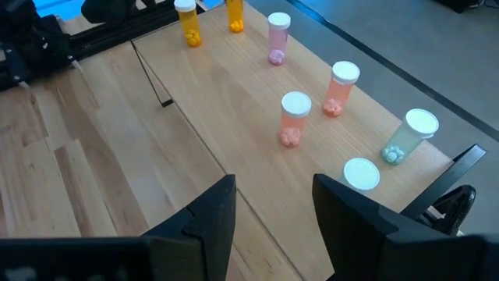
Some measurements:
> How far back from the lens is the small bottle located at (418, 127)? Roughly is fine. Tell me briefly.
The small bottle located at (418, 127) sits about 21 cm away.
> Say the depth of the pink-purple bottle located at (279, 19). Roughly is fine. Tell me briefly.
Somewhere near 29 cm.
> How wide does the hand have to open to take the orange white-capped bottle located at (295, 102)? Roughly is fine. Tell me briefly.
I'd put it at 2 cm.
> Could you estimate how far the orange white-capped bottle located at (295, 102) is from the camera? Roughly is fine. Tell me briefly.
It's about 23 cm away.
